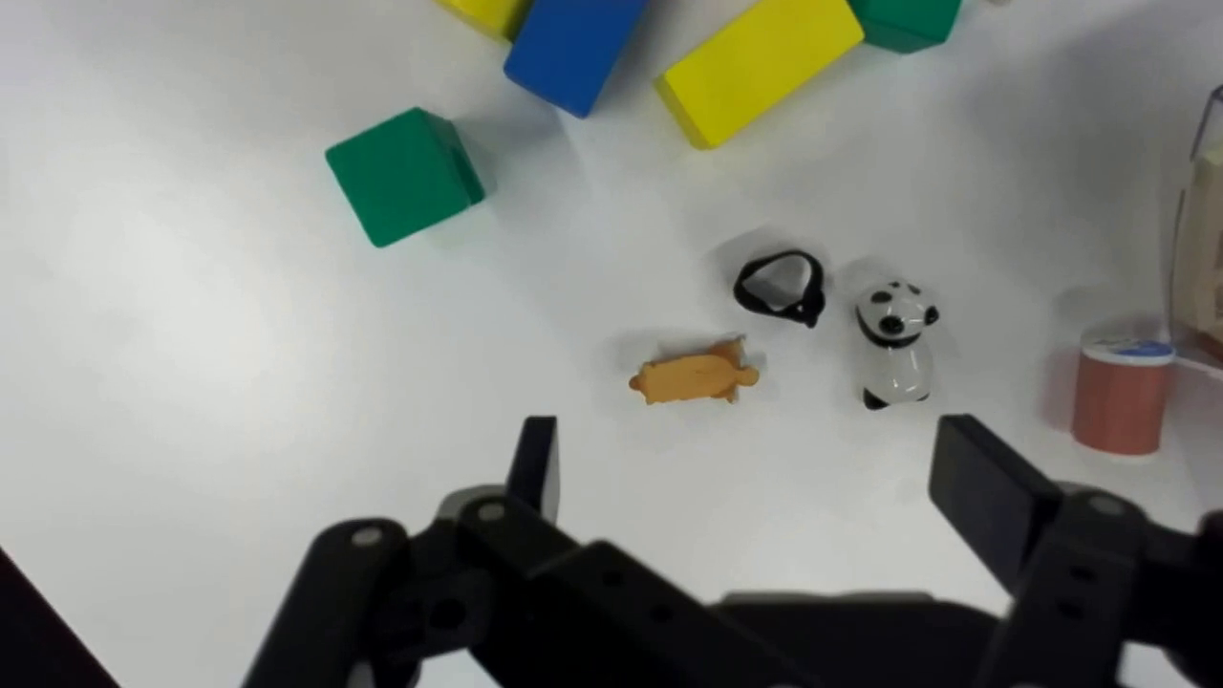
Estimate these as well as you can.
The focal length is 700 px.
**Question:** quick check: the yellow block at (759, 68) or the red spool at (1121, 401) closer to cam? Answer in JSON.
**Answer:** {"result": "yellow block"}

